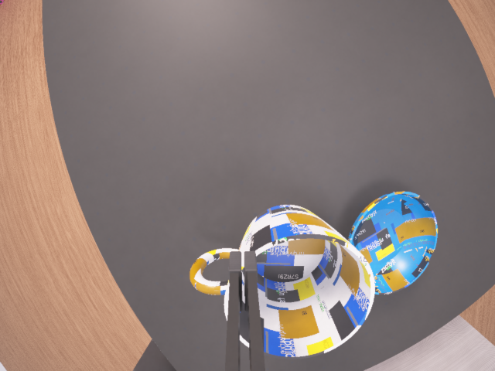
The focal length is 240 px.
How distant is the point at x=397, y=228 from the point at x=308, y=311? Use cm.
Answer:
Roughly 14 centimetres
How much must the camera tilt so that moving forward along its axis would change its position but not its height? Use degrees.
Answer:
Roughly 84°
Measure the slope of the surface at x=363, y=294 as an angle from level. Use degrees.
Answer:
Roughly 90°
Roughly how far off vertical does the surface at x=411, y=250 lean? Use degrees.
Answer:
Roughly 43°
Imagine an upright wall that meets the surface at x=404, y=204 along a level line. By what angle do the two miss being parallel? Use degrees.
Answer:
Roughly 41°
